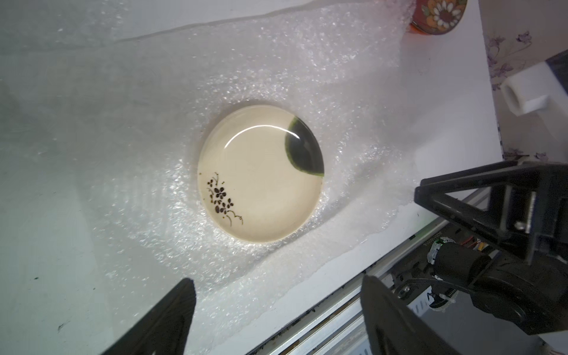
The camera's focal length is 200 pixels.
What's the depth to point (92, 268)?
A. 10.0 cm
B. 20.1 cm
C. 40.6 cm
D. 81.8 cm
B.
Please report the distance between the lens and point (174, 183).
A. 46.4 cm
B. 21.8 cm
B.
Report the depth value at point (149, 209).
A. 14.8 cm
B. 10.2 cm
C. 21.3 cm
C.
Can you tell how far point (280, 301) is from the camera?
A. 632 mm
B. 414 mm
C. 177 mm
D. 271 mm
D.
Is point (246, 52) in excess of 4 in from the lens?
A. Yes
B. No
A.
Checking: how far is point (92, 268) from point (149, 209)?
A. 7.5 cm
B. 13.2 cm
A.
